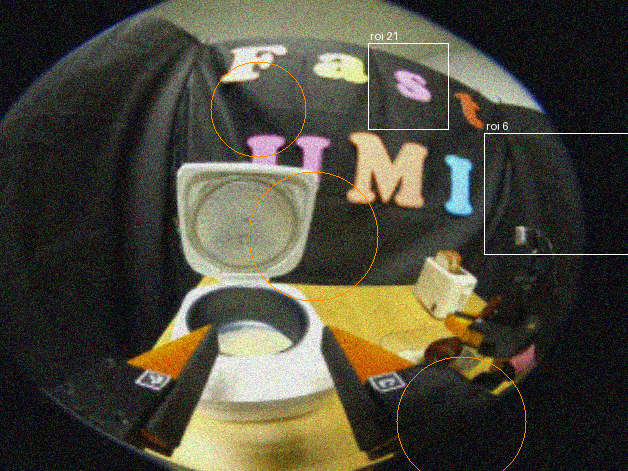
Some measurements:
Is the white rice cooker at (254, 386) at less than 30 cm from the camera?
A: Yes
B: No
A
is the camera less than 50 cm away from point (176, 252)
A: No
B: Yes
A
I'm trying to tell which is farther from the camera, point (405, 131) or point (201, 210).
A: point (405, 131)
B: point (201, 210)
A
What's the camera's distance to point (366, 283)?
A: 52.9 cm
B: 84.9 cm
B
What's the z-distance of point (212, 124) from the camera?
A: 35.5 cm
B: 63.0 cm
B
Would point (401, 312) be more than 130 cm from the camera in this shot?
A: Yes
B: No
B
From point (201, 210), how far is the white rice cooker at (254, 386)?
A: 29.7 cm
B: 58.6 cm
A
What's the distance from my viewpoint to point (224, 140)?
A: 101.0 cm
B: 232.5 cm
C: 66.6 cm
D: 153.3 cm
C
